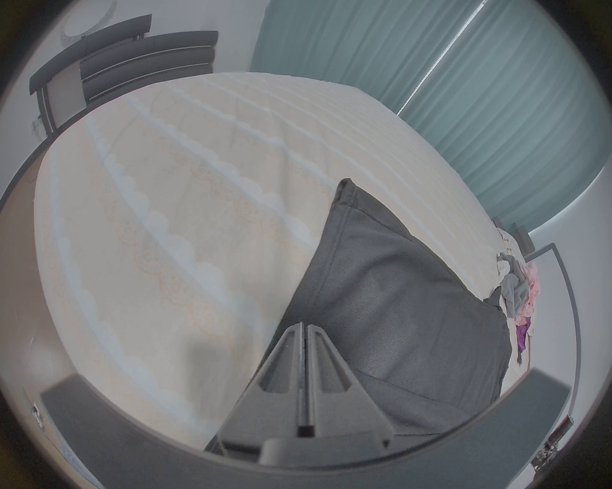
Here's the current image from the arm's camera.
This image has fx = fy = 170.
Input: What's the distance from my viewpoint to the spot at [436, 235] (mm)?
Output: About 232 millimeters.
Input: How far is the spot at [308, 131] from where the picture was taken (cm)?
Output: Maybe 22.0 centimeters.
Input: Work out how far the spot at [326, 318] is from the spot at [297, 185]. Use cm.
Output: Around 12.2 centimeters.
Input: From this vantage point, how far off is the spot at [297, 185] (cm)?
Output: That's 15.7 centimeters.
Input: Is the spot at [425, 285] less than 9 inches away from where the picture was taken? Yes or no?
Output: yes
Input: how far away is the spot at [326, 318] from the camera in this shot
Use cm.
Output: Estimated at 10.8 centimeters.
